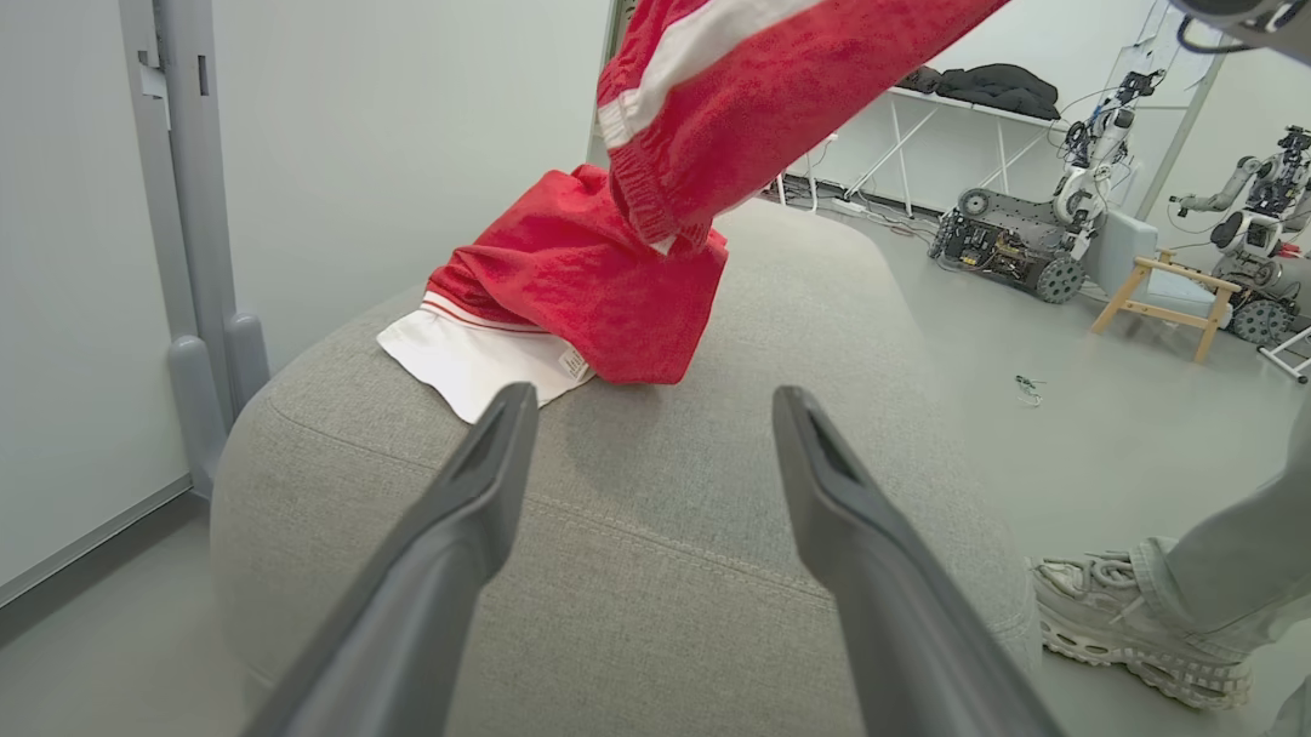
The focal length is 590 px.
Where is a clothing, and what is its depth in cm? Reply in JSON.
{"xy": [999, 85], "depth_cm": 325.8}
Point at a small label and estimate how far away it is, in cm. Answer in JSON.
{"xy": [573, 361], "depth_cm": 41.4}
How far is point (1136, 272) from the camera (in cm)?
215.5
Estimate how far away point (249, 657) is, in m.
0.42
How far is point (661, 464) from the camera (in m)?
0.36
